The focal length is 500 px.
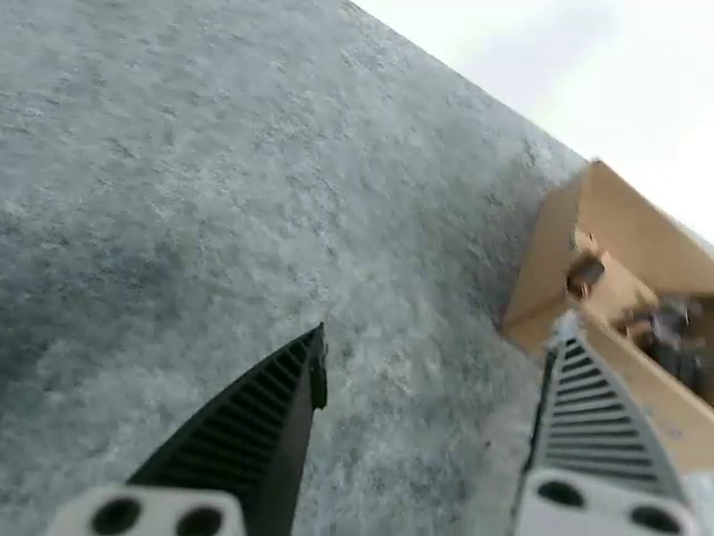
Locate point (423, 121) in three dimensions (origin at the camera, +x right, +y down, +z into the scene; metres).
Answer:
(0.048, -0.108, 0.372)

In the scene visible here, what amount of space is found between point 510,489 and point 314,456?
0.339ft

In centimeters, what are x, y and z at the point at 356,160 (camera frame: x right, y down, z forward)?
(-0.1, -6.7, 31.3)

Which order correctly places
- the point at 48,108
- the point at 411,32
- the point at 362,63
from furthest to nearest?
the point at 411,32 > the point at 362,63 > the point at 48,108

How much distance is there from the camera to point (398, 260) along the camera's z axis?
11.26 inches

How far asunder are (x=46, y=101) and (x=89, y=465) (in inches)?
6.44

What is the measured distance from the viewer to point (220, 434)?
93 mm

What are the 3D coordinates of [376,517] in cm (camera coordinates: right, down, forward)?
(0.8, 10.2, 20.5)

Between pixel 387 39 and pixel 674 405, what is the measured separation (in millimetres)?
325

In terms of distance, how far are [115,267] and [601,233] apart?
342 millimetres

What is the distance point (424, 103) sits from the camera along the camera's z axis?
38.5cm

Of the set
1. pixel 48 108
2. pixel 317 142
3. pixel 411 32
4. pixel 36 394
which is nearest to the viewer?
pixel 36 394

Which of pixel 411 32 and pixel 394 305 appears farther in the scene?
pixel 411 32

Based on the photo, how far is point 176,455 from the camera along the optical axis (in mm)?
86

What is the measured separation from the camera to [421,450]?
0.757ft

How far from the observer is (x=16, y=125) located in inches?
8.54

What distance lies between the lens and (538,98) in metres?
0.437

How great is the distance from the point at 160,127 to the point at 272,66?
100 mm

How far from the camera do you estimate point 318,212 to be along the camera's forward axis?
0.902ft

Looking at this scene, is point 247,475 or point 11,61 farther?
point 11,61

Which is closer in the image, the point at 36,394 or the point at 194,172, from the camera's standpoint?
the point at 36,394

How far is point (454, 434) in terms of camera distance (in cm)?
24.4

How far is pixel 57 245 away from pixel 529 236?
0.956 feet
